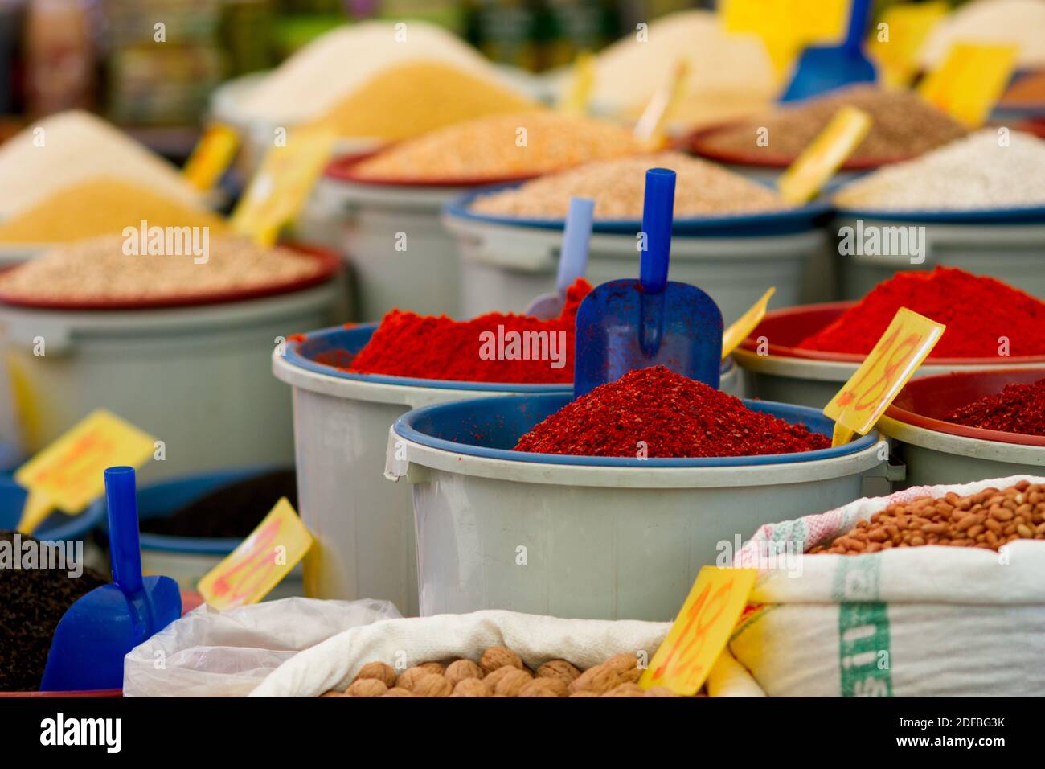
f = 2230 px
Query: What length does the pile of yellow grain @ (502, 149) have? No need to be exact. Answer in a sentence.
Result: The physical length of the pile of yellow grain @ (502, 149) comes to roughly 39 cm.
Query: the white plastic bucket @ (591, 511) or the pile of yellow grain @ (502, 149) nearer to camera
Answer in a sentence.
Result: Between the white plastic bucket @ (591, 511) and the pile of yellow grain @ (502, 149), the one that comes first in depth is the white plastic bucket.
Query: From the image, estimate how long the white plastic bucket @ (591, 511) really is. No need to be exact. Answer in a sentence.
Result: Judging from the image, the white plastic bucket @ (591, 511) is about 38 cm long.
